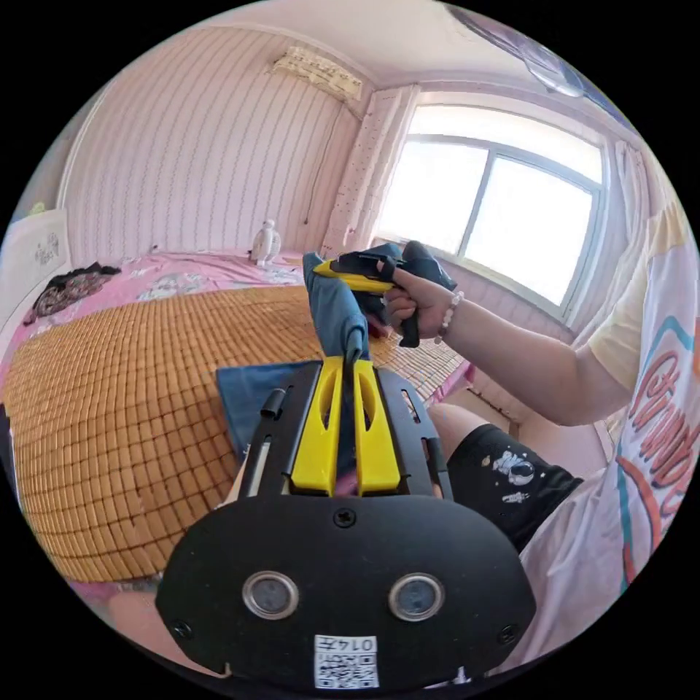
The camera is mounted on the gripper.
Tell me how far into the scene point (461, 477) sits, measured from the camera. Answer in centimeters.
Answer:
28.8 cm.
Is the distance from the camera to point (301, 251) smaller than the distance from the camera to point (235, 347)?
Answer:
No.
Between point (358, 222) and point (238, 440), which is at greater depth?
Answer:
Point (358, 222).
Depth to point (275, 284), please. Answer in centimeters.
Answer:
101.7 cm.
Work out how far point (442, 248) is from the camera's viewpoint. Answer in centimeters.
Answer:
166.6 cm.
